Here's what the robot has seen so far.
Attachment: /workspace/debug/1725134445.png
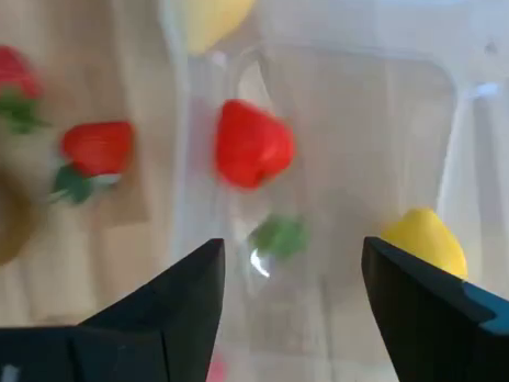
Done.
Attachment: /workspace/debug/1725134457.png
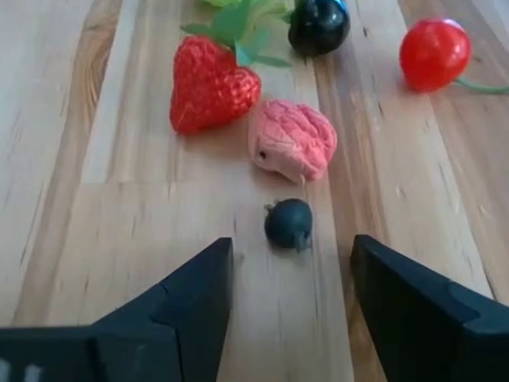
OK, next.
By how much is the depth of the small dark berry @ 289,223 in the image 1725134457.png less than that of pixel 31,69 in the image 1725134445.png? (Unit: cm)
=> 8.9 cm.
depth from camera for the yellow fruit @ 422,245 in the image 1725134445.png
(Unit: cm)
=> 15.1 cm.
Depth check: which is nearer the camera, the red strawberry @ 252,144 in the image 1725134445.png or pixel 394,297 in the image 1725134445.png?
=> Pixel 394,297 in the image 1725134445.png.
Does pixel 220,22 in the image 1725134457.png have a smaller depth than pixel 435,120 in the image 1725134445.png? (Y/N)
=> Y.
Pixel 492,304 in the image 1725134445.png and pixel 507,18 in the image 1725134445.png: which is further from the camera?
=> Pixel 507,18 in the image 1725134445.png.
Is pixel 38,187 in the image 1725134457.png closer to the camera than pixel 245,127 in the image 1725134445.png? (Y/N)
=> Y.
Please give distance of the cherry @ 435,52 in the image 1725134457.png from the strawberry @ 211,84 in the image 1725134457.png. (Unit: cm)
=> 8.0 cm.
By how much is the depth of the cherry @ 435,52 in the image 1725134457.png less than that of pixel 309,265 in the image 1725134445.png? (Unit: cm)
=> 8.0 cm.
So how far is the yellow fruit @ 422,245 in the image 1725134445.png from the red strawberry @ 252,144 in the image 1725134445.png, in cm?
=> 8.5 cm.
